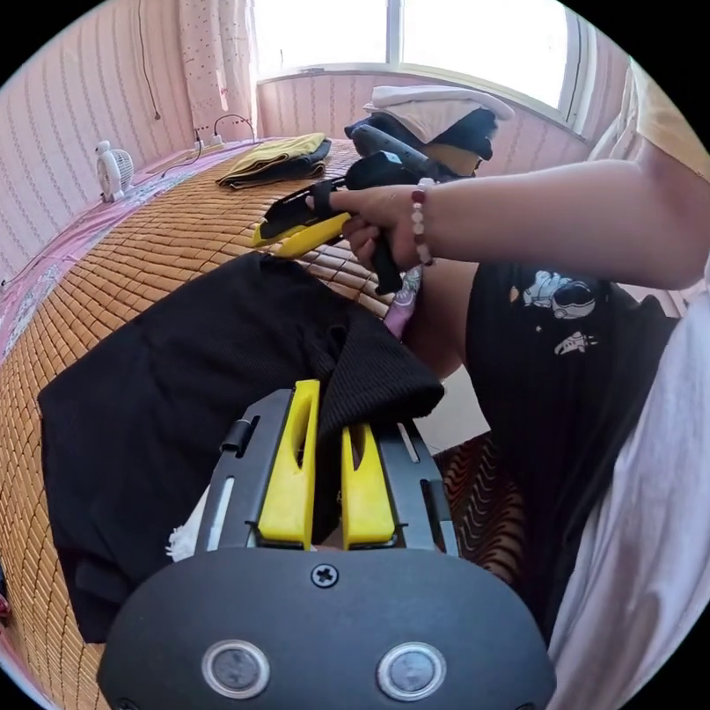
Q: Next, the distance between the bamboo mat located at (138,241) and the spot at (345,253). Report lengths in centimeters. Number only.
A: 45.7
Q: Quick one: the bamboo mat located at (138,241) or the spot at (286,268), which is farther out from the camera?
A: bamboo mat located at (138,241)
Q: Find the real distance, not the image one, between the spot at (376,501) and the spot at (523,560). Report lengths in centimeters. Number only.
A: 20.7
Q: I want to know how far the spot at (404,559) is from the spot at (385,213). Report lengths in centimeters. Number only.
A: 22.2
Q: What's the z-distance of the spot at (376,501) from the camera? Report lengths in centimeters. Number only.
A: 6.5
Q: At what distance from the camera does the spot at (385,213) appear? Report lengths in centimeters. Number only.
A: 19.1
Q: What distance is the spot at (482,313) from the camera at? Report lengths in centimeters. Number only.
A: 23.1
